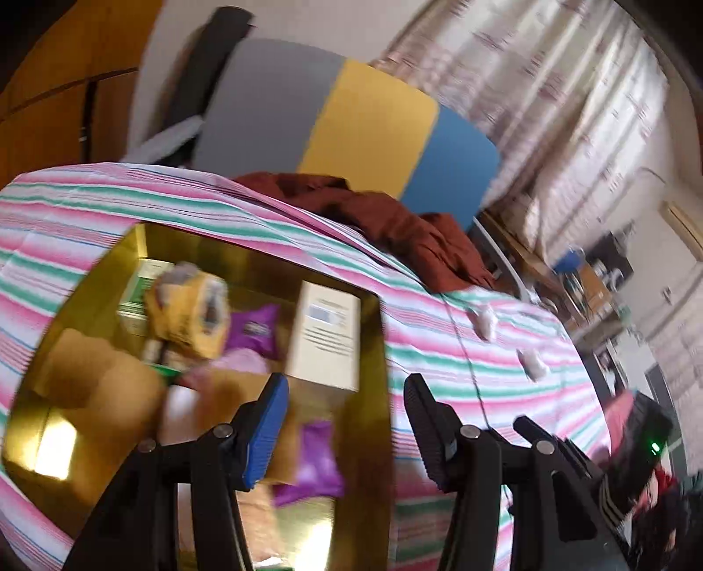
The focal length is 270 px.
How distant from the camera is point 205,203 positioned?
334mm

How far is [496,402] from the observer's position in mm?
327

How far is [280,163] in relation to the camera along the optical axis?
0.780 meters

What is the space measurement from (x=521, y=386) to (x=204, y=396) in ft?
1.556

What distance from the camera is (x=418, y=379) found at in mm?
107

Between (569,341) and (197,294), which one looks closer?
(197,294)

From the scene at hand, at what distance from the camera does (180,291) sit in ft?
0.522

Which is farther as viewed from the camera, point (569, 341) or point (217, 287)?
point (569, 341)

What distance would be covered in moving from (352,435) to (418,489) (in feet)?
0.280

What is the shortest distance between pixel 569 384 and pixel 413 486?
596 millimetres

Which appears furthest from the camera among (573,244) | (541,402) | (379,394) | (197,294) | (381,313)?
(573,244)

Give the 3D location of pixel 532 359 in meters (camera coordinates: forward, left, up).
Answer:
(0.424, -0.362, -0.102)

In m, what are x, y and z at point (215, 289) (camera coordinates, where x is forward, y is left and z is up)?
(0.178, 0.093, 0.013)

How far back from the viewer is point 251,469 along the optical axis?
0.215 feet

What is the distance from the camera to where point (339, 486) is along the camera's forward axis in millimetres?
167

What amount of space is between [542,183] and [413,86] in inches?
31.50

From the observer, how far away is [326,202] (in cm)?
46.4
